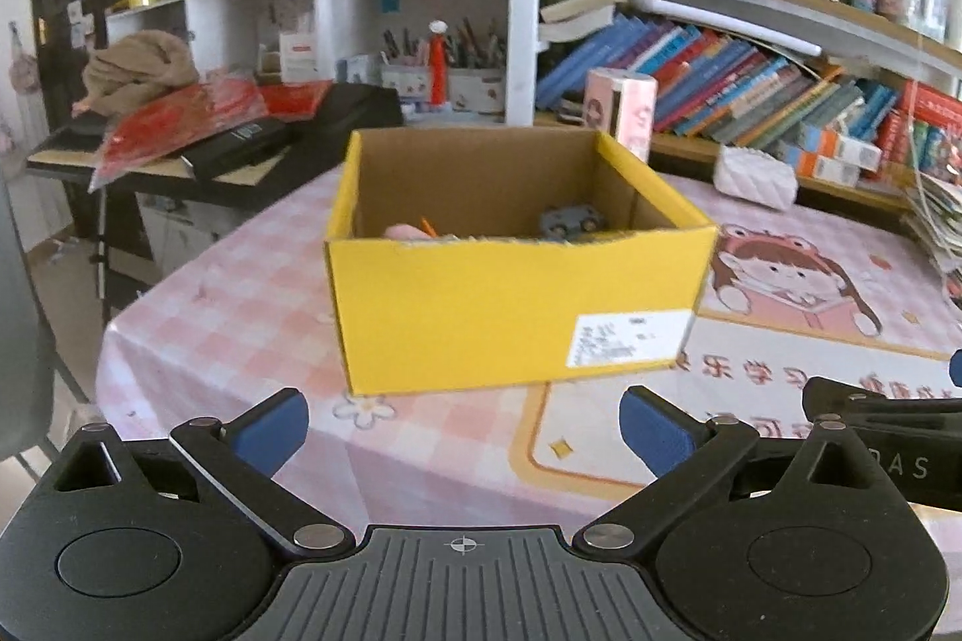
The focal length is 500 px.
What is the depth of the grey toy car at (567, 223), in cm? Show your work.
Real size ~ 6.0 cm
Edge pixels: (539, 229), (603, 216)
Size in the image = sqrt((603 - 539)**2 + (229 - 216)**2) = 65 px
Distance = focal length * real size / size in the image = 500 * 6.0 / 65 = 46.2 cm
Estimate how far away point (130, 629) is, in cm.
3.5
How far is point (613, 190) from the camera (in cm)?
43.0
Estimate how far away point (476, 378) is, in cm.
31.8
